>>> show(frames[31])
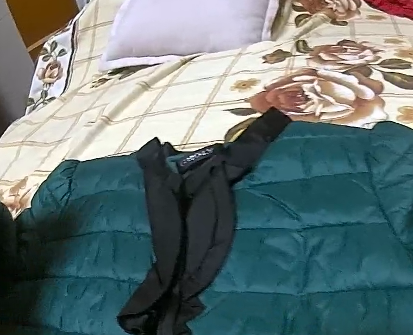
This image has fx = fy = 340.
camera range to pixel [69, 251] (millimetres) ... 309
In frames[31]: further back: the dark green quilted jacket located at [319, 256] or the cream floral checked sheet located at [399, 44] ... cream floral checked sheet
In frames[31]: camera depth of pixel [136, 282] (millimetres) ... 252
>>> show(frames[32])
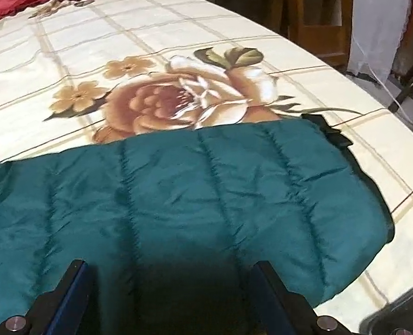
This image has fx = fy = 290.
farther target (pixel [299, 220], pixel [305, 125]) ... pixel [305, 125]
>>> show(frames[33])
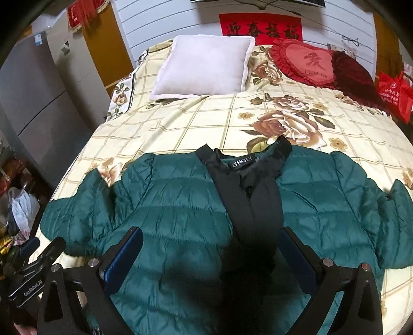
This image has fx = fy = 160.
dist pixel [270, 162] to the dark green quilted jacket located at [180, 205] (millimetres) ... 153
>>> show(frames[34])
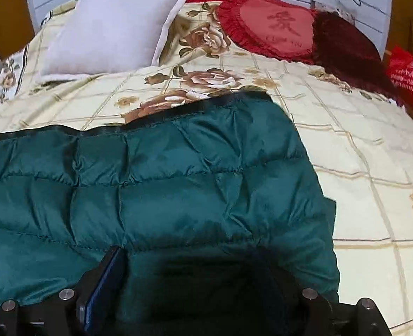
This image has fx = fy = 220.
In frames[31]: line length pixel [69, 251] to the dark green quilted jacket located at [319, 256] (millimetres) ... 237
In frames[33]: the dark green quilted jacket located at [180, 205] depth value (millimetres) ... 231
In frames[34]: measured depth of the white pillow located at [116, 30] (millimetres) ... 504
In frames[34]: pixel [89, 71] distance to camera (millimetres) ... 516
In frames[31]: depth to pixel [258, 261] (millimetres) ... 231
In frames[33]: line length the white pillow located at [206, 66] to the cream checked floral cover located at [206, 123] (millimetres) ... 340
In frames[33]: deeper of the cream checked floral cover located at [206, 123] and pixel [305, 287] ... cream checked floral cover located at [206, 123]
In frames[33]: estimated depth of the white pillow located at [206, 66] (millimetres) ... 530
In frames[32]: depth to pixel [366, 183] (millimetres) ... 162
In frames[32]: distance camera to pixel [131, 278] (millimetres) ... 125
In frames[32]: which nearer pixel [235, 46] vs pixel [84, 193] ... pixel [84, 193]
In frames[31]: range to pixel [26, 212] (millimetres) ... 400
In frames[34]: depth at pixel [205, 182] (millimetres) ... 124
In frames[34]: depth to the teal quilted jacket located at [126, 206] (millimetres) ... 113
